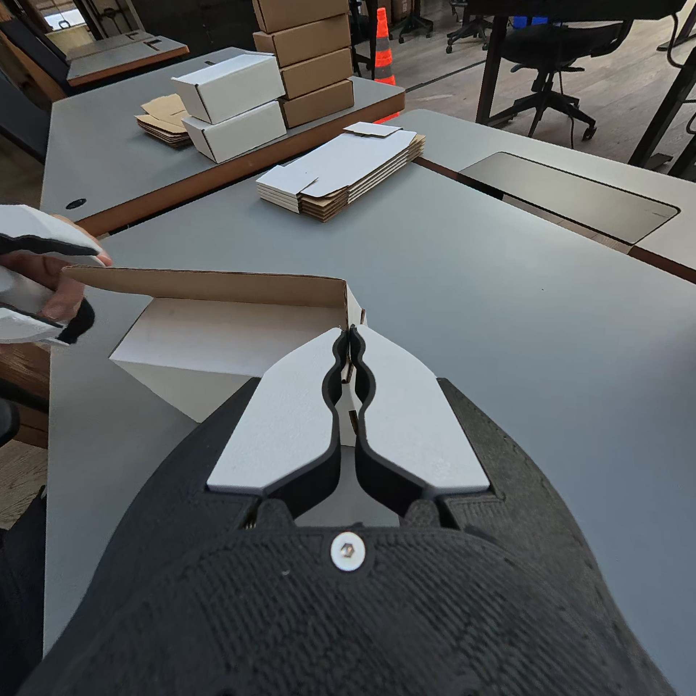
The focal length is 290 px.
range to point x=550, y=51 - 1.6 metres.
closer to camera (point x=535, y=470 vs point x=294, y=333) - Point x=535, y=470.
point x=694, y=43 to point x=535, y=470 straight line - 4.7 metres.
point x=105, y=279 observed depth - 0.2 metres.
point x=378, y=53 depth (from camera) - 1.8 metres.
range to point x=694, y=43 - 2.5 metres.
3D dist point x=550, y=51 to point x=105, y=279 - 2.5 metres.
